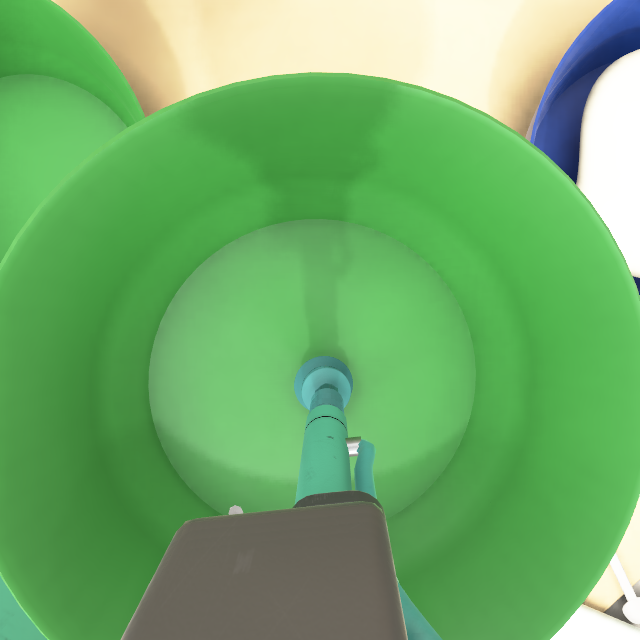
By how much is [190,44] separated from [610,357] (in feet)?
1.641

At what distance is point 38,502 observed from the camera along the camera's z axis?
160 millimetres

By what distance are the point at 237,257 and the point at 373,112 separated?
0.324ft

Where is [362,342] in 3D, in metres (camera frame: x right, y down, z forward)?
(0.023, 0.012, 0.223)

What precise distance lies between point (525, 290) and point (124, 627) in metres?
0.231

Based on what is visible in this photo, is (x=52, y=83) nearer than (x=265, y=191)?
No

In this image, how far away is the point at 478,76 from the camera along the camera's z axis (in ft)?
1.480

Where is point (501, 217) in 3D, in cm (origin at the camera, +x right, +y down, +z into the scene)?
(7.9, -4.5, 17.6)

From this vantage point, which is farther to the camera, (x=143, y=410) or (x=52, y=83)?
(x=52, y=83)

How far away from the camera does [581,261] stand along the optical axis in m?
0.163

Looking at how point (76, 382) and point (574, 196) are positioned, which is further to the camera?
point (76, 382)

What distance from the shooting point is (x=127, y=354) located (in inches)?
7.92

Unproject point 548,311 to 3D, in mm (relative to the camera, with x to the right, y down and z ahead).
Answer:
(107, -4, 188)

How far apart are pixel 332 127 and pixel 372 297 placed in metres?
0.092

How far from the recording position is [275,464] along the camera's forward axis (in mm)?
227

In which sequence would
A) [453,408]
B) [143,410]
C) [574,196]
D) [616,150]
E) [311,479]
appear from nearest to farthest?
[311,479] < [574,196] < [143,410] < [453,408] < [616,150]

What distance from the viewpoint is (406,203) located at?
19.7 centimetres

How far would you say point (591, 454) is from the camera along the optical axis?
18.1cm

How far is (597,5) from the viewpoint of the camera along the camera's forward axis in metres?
0.436

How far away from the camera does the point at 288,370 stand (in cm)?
22.1

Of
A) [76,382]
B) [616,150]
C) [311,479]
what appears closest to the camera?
[311,479]

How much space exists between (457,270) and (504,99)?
0.356m

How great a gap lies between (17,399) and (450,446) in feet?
0.697
